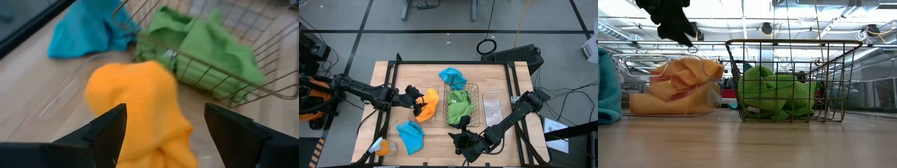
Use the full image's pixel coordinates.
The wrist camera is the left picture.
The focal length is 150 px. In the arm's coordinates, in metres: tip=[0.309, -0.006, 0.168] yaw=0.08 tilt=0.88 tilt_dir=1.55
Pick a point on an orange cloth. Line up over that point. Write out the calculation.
Orange cloth: at (136, 98)
Where the gripper would land: (152, 134)
Offset right in the picture ≈ -0.020 m
Offset up in the picture ≈ 0.036 m
Picture right, in the arm's axes = (cos(yaw), sin(yaw)) = (cos(0.08), sin(0.08)) = (0.997, 0.080)
Picture up, in the arm's axes = (-sin(yaw), cos(yaw)) = (-0.080, 0.997)
Move = offset right × picture right + offset up × picture up = -0.020 × (0.997, 0.080) + 0.036 × (-0.080, 0.997) = (-0.023, 0.034) m
Target = tip + move = (0.309, -0.006) + (-0.023, 0.034) = (0.286, 0.028) m
Length of the move = √((-0.023)² + 0.034²) = 0.041 m
Lined up before the move (within 0.02 m)? 0.041 ≥ 0.02, so no
